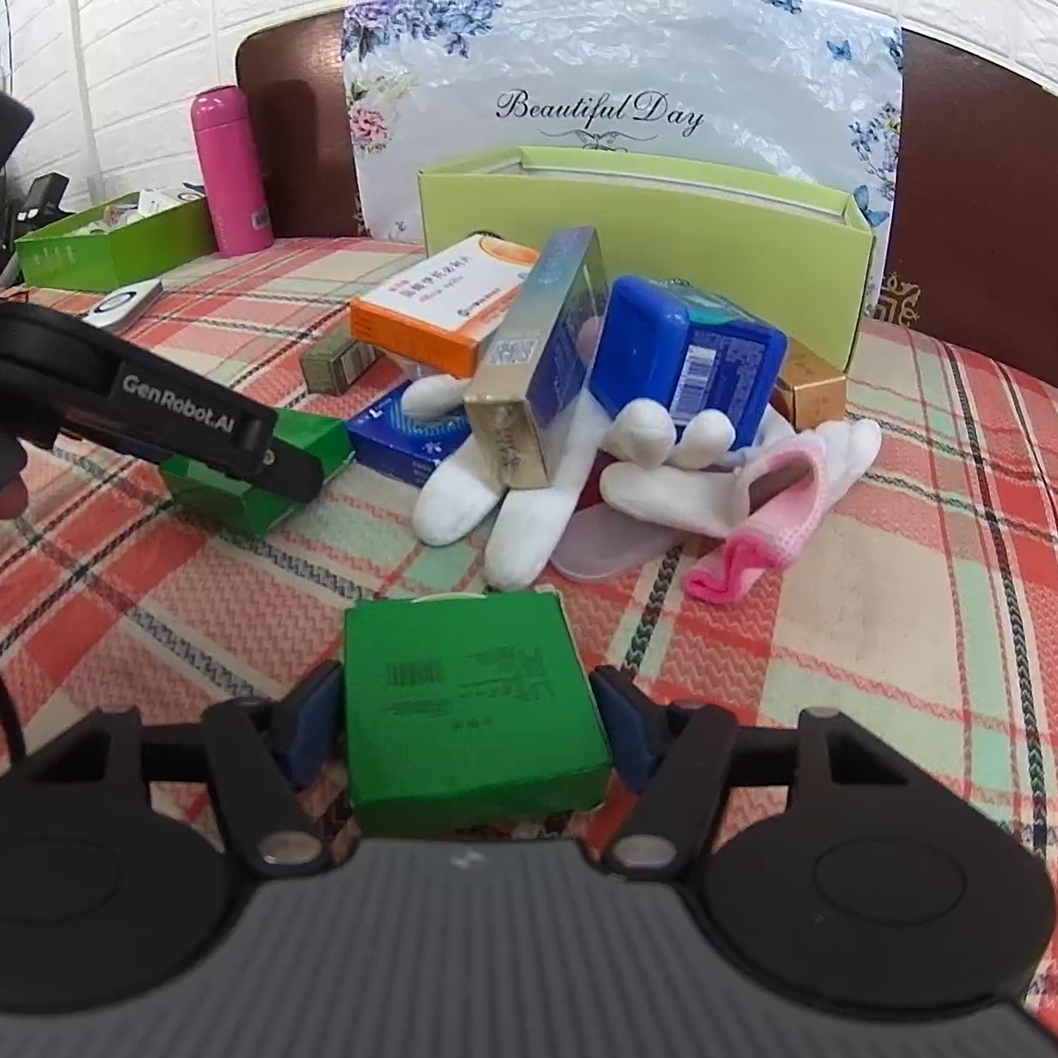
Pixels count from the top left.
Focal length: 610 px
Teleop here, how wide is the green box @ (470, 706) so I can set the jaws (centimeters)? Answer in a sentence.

The breadth of the green box @ (470, 706) is about 5.2 cm.

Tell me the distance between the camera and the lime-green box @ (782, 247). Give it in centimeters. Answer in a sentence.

From where the picture was taken, the lime-green box @ (782, 247) is about 26.4 cm away.

